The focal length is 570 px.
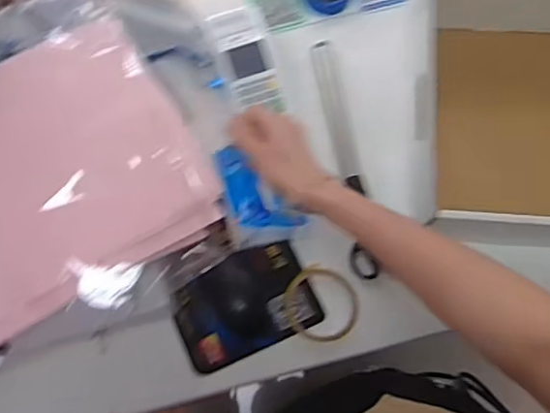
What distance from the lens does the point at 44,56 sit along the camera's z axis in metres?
0.555

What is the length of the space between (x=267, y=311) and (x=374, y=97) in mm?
319

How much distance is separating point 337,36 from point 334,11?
4.8cm

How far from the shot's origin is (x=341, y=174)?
74.9cm

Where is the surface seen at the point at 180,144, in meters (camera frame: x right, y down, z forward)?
(-0.092, -0.060, 0.555)

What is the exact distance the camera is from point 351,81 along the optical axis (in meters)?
0.784

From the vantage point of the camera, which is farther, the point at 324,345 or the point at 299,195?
the point at 324,345

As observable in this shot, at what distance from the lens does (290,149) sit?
0.526 meters

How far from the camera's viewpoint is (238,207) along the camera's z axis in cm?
71.0

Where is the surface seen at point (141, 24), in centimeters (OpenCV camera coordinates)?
(-16.9, -23.1, 72.1)

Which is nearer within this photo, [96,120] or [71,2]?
[96,120]

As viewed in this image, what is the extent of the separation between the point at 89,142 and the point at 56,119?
4.1 centimetres

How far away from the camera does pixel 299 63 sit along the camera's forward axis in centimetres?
77.4

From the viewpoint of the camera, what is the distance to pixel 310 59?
78.2cm

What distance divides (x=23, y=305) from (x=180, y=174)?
7.33 inches

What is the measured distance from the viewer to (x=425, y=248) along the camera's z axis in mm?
462

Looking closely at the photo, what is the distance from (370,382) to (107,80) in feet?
1.315

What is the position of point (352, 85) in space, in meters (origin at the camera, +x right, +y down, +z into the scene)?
(0.105, -0.163, 0.783)

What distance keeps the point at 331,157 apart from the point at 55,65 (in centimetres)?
36.1

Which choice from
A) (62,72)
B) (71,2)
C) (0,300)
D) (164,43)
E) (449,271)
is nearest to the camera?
(449,271)

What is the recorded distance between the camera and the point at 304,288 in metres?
0.706

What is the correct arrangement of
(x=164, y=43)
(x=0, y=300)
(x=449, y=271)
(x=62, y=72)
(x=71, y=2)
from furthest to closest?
(x=164, y=43), (x=71, y=2), (x=62, y=72), (x=0, y=300), (x=449, y=271)

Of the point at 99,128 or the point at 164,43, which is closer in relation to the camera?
the point at 99,128
